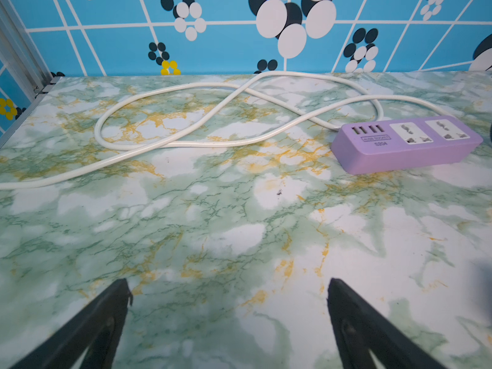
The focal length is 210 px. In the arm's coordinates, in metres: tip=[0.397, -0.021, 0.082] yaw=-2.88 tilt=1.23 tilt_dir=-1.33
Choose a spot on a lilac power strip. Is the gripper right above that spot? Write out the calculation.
Lilac power strip: pixel (387, 145)
Spot straight below the gripper: (220, 323)
Offset right in the picture ≈ 0.185 m
Offset up in the picture ≈ 0.150 m
Picture right, in the arm's axes = (cos(yaw), sin(yaw)) = (cos(-2.88), sin(-2.88)) = (-0.966, -0.259)
Picture up, in the arm's axes = (-sin(yaw), cos(yaw)) = (0.259, -0.966)
Move = offset right × picture right + offset up × picture up = 0.185 × (-0.966, -0.259) + 0.150 × (0.259, -0.966) = (-0.140, -0.193) m
Target = tip + move = (0.397, -0.021) + (-0.140, -0.193) = (0.257, -0.214) m
Distance to move = √((-0.140)² + (-0.193)²) = 0.238 m
Lined up (within 0.02 m)? 0.238 ≥ 0.02, so no
